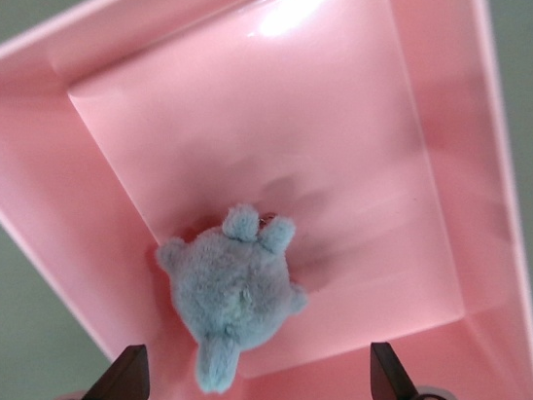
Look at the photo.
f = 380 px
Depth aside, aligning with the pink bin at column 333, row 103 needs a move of 4.5 centimetres to the right and 12.2 centimetres up.
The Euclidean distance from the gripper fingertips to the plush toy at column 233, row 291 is 8.5 centimetres.
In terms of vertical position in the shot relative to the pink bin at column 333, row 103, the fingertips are further down.
